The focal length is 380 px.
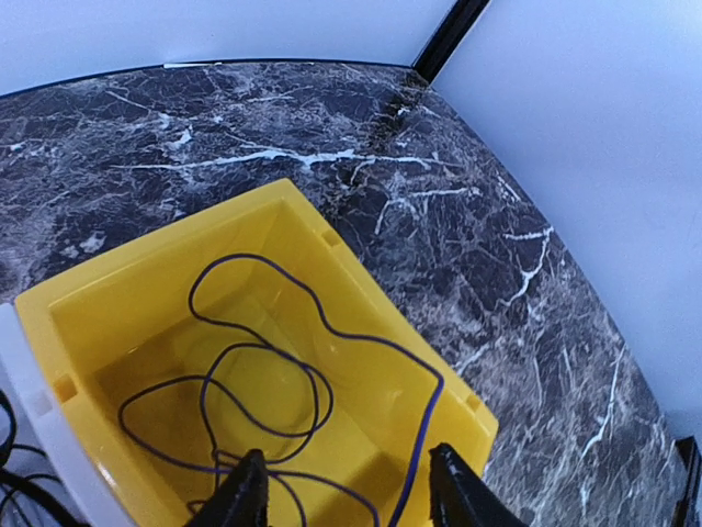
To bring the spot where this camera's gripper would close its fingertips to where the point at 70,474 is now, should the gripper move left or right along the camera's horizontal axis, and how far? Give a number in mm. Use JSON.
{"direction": "left", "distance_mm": 76}

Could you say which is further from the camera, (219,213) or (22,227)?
(22,227)

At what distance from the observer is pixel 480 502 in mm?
62

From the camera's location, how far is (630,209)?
38.4 centimetres

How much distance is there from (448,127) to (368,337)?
357 mm

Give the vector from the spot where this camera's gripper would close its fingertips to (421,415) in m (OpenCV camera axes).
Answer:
(0.032, 0.011, 0.059)

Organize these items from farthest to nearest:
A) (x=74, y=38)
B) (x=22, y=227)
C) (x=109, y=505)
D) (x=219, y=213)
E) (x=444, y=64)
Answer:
(x=444, y=64) > (x=74, y=38) > (x=22, y=227) > (x=219, y=213) > (x=109, y=505)

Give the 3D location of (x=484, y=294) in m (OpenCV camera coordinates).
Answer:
(0.117, 0.024, 0.293)

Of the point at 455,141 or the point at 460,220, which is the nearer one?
the point at 460,220

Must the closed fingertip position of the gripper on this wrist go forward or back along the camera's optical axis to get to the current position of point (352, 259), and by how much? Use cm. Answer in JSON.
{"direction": "forward", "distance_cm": 5.9}

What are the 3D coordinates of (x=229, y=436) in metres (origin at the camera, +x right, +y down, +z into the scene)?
(-0.054, 0.082, 0.163)

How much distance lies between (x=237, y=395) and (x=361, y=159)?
0.731ft

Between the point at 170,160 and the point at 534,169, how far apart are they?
1.530 feet

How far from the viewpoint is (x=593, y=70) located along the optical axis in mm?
362

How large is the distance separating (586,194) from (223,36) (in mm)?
485

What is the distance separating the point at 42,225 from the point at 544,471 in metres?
0.379

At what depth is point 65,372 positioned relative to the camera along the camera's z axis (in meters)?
0.085

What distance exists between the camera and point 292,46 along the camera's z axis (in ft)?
1.285

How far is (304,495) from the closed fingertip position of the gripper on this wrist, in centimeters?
9.4

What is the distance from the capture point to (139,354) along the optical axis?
0.164m

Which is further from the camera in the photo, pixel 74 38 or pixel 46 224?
pixel 74 38

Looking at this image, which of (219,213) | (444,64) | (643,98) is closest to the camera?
(219,213)

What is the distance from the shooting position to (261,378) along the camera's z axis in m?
0.185

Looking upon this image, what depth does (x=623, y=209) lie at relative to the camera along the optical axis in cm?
39.2

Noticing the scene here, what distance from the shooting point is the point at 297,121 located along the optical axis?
0.313 metres

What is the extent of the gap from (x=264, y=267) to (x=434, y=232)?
0.567 ft

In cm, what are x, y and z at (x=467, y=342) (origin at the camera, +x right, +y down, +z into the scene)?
(9.2, 5.6, 25.9)
